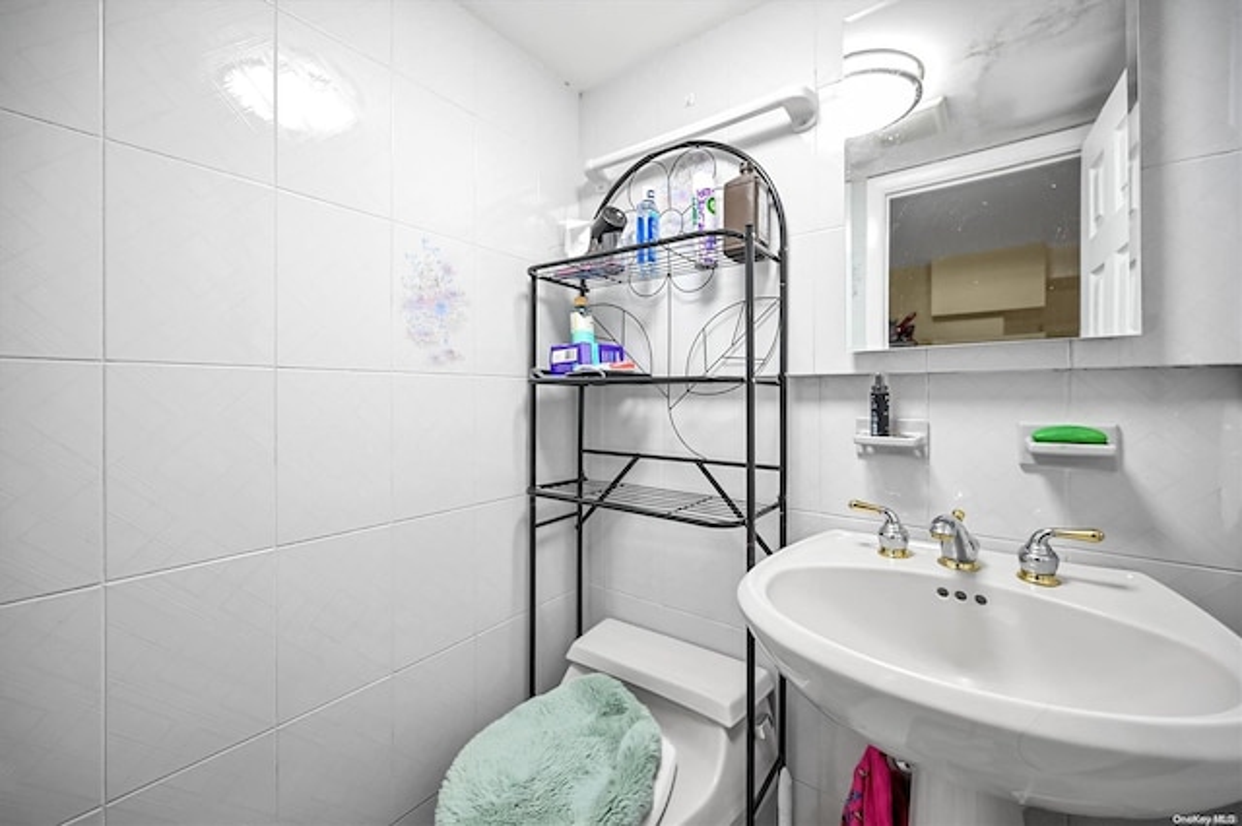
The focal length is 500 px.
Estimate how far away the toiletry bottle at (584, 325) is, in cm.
132.5
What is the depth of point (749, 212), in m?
1.126
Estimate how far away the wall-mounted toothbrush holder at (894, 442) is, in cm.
102.8
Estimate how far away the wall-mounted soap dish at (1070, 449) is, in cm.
87.0
